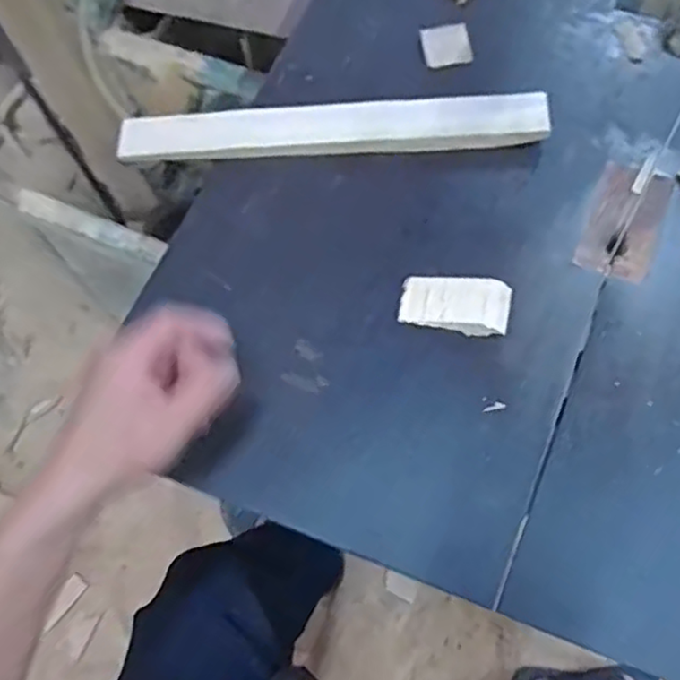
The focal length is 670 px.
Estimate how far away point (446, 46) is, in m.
0.620
